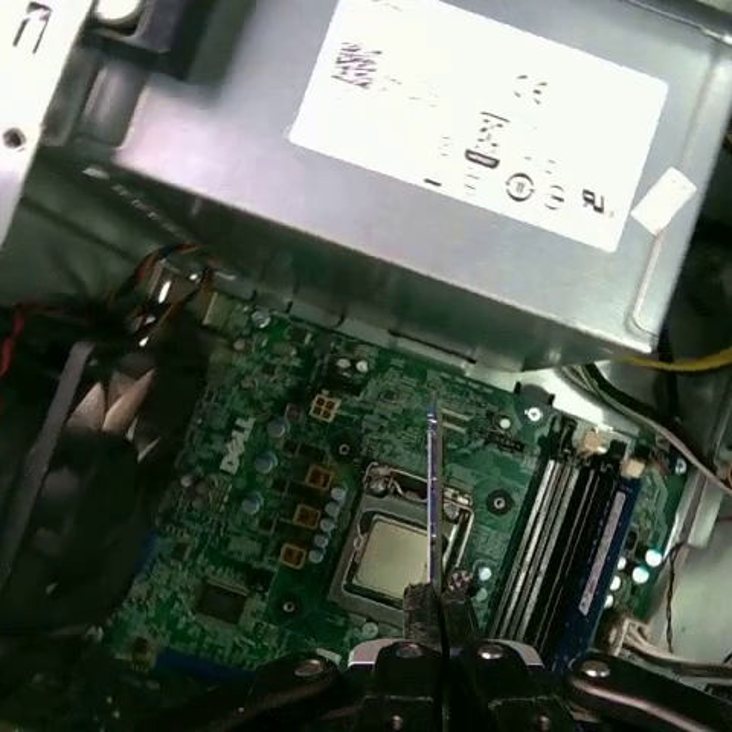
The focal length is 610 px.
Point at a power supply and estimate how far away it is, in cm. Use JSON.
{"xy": [481, 136], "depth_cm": 13.8}
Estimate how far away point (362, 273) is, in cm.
16.3
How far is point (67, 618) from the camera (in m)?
0.184
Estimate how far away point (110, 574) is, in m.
0.205
